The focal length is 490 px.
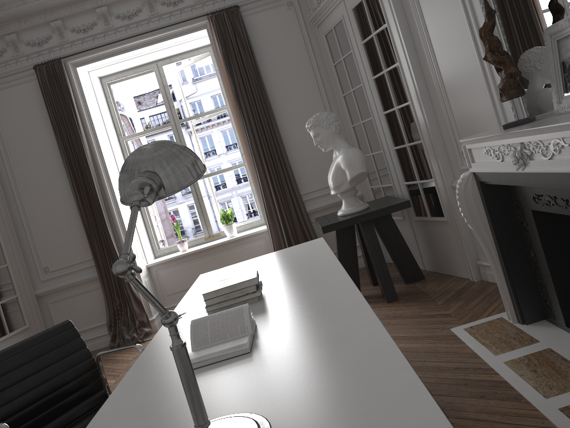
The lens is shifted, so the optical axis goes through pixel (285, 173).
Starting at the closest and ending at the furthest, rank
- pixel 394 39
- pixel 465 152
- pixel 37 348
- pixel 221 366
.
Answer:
pixel 221 366
pixel 37 348
pixel 465 152
pixel 394 39

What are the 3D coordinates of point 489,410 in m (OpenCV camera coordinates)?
(0.90, 1.04, 2.17)

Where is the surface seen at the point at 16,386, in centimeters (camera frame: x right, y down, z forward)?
(-104, 82, 191)

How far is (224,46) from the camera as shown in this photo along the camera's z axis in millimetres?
5309

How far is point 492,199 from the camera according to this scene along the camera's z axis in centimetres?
286

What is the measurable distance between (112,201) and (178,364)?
4660 mm

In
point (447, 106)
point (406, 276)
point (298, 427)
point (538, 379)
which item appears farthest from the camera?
point (406, 276)

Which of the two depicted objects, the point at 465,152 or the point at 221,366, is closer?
the point at 221,366

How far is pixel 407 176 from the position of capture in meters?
4.42

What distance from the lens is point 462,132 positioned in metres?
3.61

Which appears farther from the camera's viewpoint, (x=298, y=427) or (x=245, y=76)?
(x=245, y=76)

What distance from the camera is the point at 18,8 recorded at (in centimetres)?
506

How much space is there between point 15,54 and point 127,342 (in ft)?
10.8

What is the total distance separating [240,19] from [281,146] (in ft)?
4.71

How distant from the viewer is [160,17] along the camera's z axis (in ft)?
17.6

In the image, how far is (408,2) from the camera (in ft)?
12.4

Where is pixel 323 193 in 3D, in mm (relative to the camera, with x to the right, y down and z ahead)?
(420, 216, 5413)

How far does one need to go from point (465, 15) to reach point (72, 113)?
4.06 meters

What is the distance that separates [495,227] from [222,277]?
166 cm

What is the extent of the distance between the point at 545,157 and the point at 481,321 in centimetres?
140

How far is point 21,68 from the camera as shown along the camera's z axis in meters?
5.35

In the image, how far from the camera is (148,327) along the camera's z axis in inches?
205
